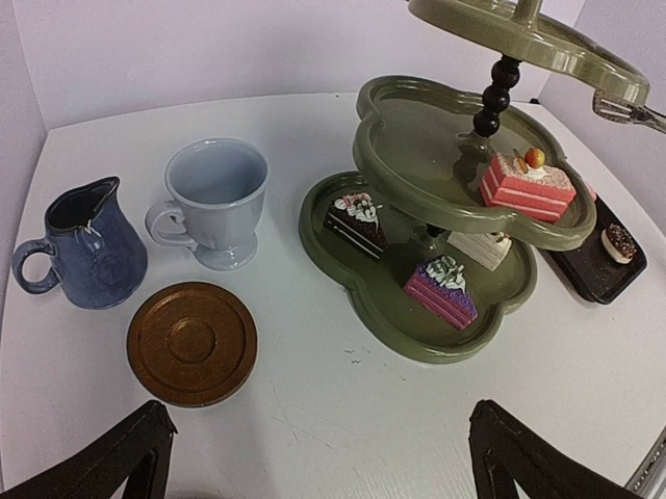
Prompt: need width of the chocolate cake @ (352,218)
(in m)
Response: Around 0.043m, I'd say.

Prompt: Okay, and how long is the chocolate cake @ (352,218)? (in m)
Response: 0.062m or so.

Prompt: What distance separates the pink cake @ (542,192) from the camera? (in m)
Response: Depth: 0.205m.

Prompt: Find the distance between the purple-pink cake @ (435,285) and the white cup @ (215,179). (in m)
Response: Around 0.221m.

